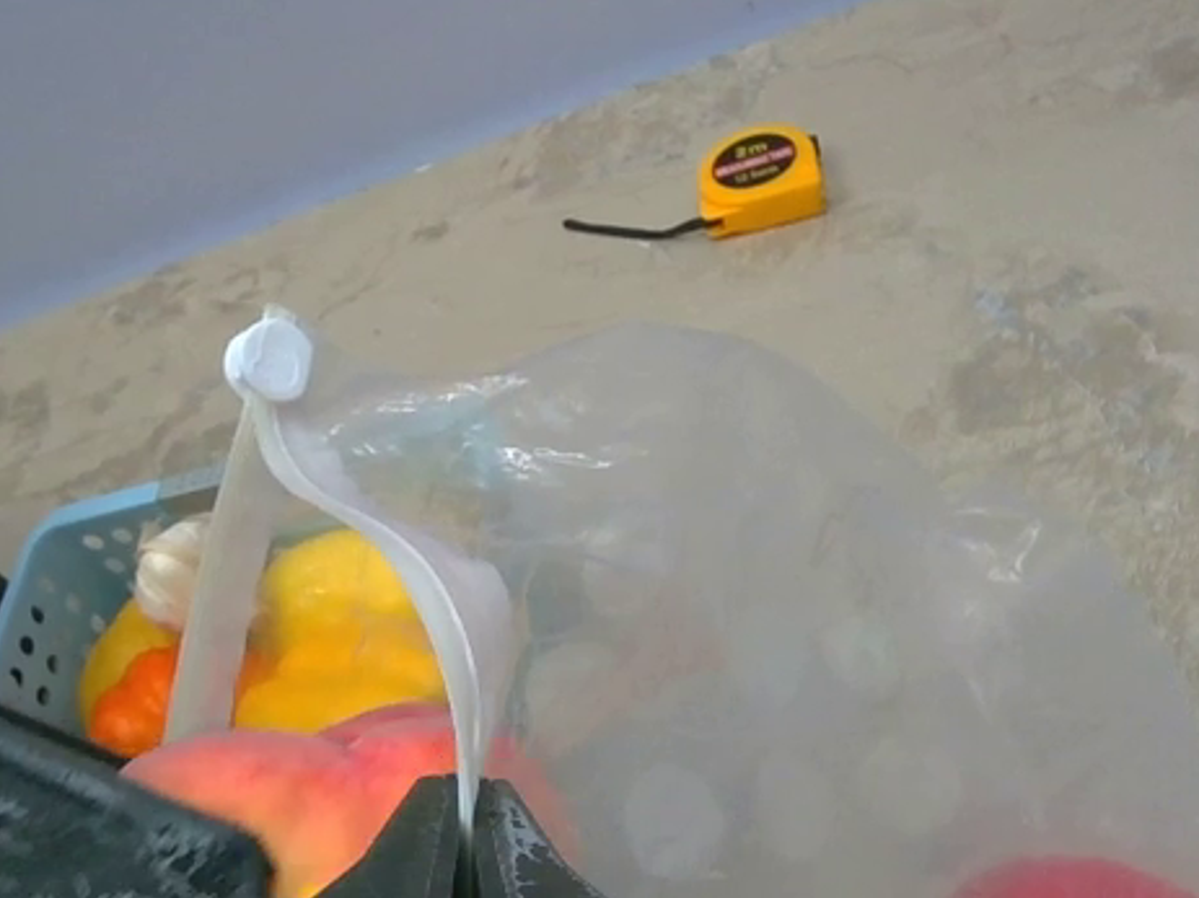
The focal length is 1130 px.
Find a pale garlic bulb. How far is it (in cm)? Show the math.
Location: (169, 549)
Edges: (155, 623), (176, 521)
Size in the image = √((176 − 155)² + (623 − 521)²) = 104 px
Real size ≈ 3.8 cm
Depth = focal length × real size / size in the image = 1130 × 3.8 / 104 = 41.3 cm
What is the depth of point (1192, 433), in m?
0.39
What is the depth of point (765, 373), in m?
0.47
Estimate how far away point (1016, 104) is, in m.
0.52
